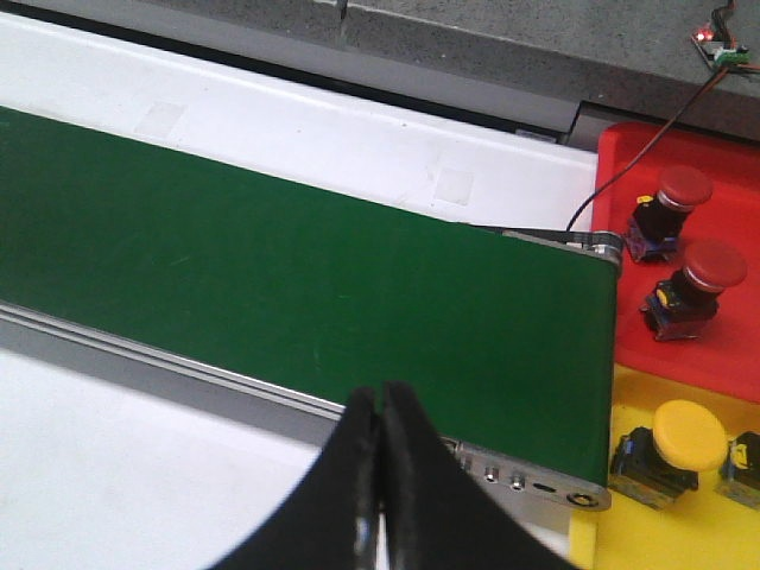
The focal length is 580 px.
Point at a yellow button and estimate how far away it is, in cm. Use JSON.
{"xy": [690, 436], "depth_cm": 30.8}
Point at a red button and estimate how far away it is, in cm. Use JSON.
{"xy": [684, 184], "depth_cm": 42.2}
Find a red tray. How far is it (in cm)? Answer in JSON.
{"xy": [721, 361], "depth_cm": 42.4}
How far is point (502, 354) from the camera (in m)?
0.340
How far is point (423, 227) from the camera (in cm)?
39.2
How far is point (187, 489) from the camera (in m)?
0.353
